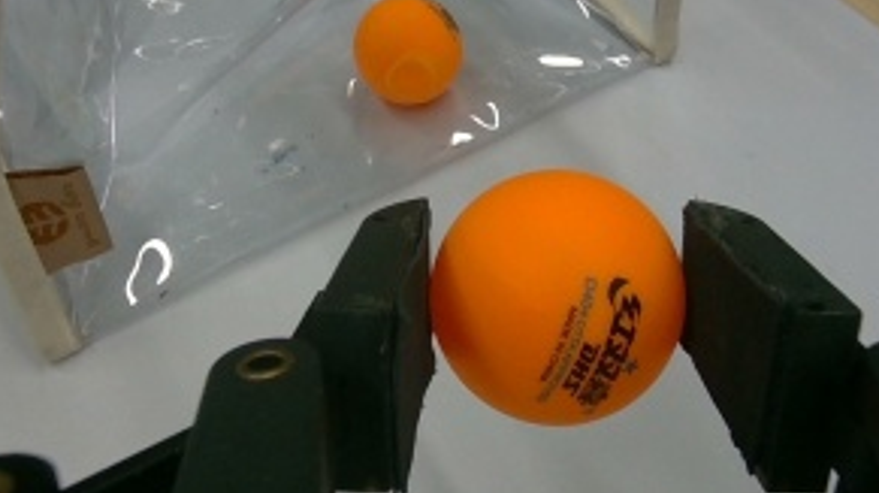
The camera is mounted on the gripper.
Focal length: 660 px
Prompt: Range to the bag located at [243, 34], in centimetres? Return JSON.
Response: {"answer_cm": 27.5}

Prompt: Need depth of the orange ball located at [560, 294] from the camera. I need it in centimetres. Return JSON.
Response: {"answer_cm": 8.0}

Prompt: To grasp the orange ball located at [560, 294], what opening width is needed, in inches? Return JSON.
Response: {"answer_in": 1.4}

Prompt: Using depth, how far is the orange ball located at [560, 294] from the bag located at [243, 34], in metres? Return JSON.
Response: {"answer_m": 0.242}

